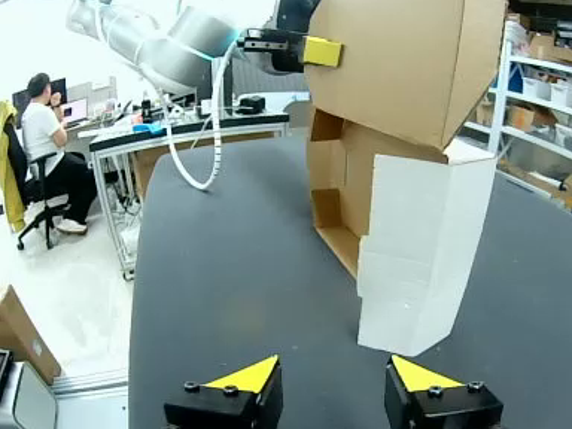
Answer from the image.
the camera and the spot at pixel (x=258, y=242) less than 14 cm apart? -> no
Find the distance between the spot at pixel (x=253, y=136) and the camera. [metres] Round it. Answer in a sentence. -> Along the camera's viewing axis, the spot at pixel (x=253, y=136) is 1.52 m out.
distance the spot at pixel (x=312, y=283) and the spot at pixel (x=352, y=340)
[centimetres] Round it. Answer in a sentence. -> The distance separating the spot at pixel (x=312, y=283) and the spot at pixel (x=352, y=340) is roughly 7 cm.
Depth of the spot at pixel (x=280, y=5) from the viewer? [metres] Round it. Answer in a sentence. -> The distance from the camera to the spot at pixel (x=280, y=5) is 0.30 m.
